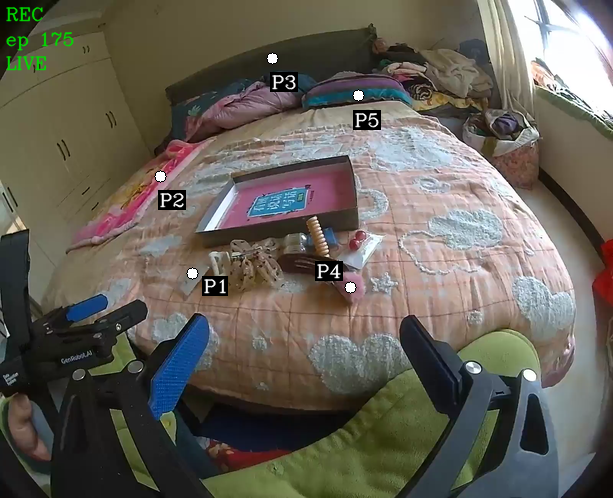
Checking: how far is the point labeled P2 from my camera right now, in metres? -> Approx. 0.933 metres
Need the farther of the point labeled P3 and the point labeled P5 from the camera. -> The point labeled P3
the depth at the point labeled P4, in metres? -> Approx. 0.276 metres
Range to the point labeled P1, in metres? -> Approx. 0.385 metres
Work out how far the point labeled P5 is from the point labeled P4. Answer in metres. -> Approx. 1.256 metres
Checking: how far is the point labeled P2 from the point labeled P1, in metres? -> Approx. 0.837 metres
